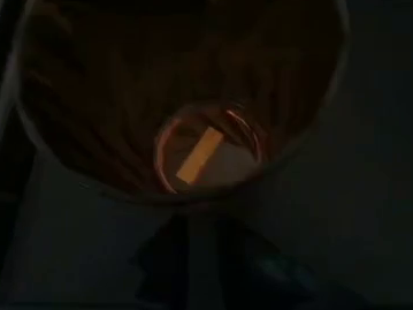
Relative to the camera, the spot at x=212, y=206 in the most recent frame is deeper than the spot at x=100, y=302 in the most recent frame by 0.129 m.
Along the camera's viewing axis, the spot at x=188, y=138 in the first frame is 0.151 m out.
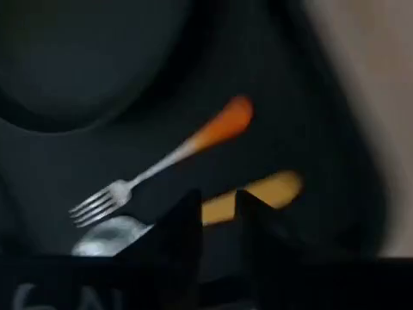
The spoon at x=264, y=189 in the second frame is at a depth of 0.189 m.
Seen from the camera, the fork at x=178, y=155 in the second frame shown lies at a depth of 0.207 m.
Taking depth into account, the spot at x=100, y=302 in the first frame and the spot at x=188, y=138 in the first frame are 0.099 m apart.
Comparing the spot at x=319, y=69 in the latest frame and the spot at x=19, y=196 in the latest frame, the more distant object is the spot at x=19, y=196 in the latest frame.
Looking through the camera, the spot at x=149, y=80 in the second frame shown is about 0.190 m away.
